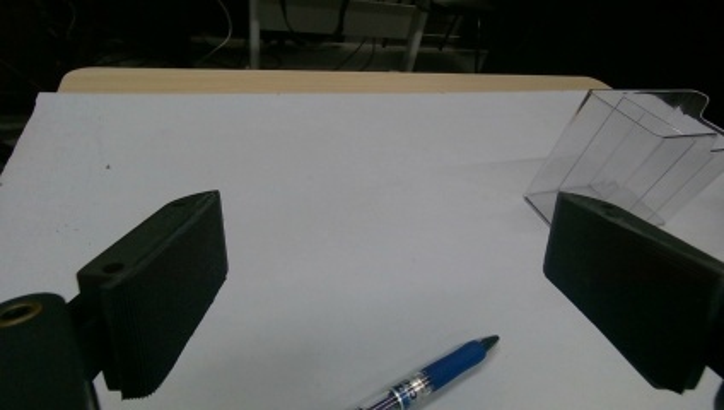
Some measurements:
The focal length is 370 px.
Q: Which has the lower depth value, pixel (145, 216) or pixel (28, 93)? Answer in JSON.
A: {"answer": "pixel (145, 216)"}
Q: hey which is further back, pixel (490, 289) or pixel (687, 376)
Answer in JSON.
A: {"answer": "pixel (490, 289)"}
Q: Does pixel (543, 169) lie farther from the camera than pixel (306, 393)? Answer in JSON.
A: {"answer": true}
Q: Looking at this photo, what's the depth of pixel (451, 190)? [metres] Answer in JSON.
A: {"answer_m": 0.317}
